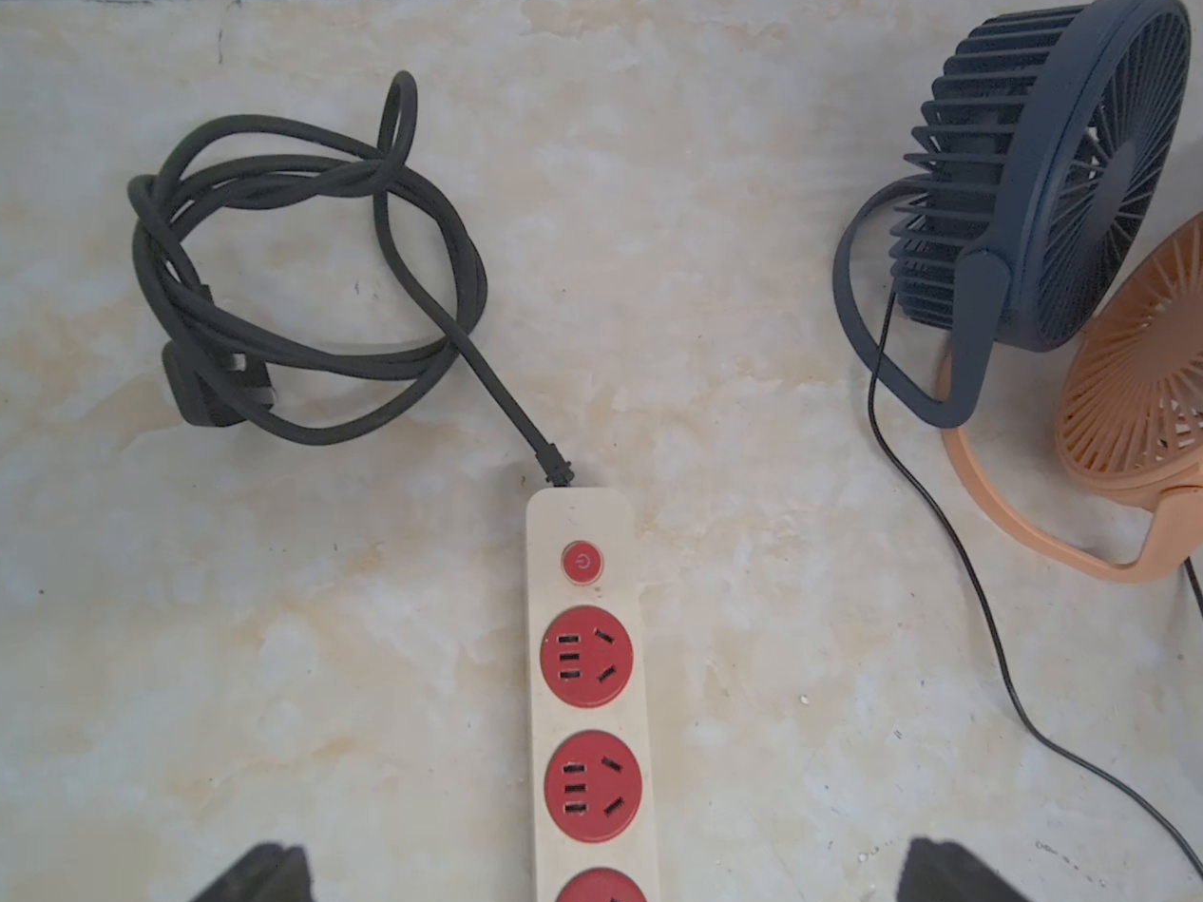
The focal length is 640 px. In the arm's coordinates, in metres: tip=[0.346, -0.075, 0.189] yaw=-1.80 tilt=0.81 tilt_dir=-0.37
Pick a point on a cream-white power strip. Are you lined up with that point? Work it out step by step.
Cream-white power strip: pixel (591, 754)
Where the gripper would land if it went straight down: (529, 780)
Error right in the picture ≈ 0.023 m
Error up in the picture ≈ 0.008 m
Picture right, in the arm's axes = (cos(yaw), sin(yaw)) = (cos(-1.80), sin(-1.80)) = (-0.227, -0.974)
Picture up, in the arm's axes = (-sin(yaw), cos(yaw)) = (0.974, -0.227)
Move = error right × picture right + error up × picture up = 0.023 × (-0.227, -0.974) + 0.008 × (0.974, -0.227) = (0.003, -0.024) m
Goal = tip + move = (0.346, -0.075) + (0.003, -0.024) = (0.349, -0.099) m
Length of the move = √(0.003² + (-0.024)²) = 0.024 m
Lined up (within 0.02 m)? 0.024 ≥ 0.02, so no
